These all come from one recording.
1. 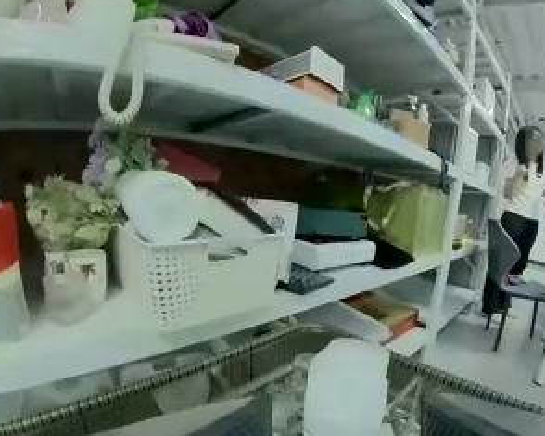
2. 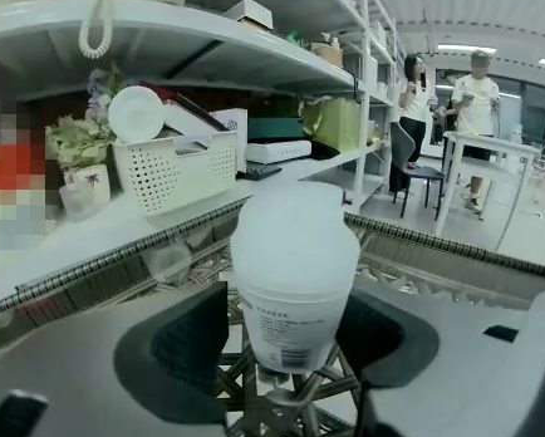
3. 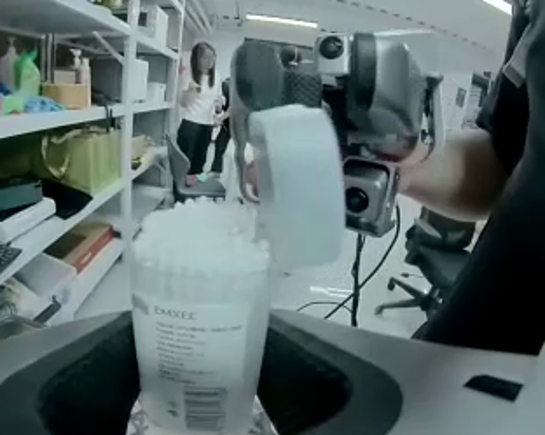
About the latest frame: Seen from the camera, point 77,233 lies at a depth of 1.23 meters.
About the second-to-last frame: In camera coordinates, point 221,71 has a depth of 0.62 meters.
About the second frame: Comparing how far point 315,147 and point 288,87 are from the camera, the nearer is point 315,147.
